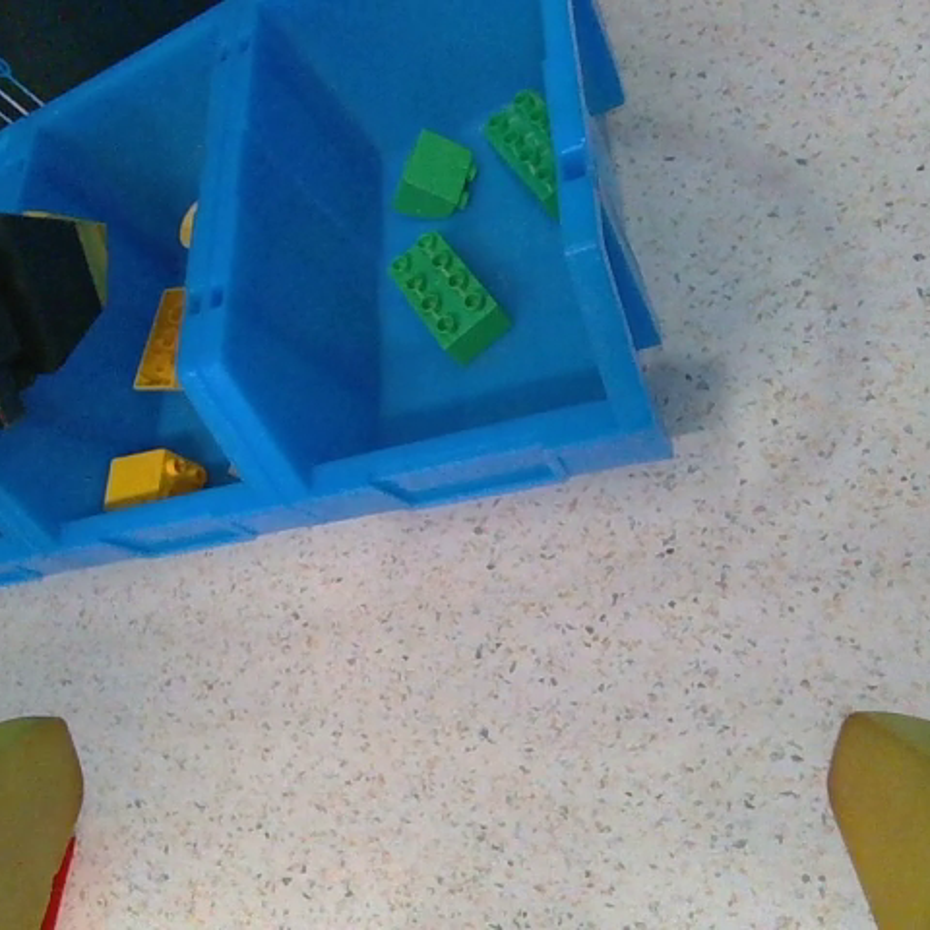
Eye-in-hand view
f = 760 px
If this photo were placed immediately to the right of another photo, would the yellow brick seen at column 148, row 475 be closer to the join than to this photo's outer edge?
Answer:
Yes.
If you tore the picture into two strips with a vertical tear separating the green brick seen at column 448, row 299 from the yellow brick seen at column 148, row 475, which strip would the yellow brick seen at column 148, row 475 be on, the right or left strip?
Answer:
Left.
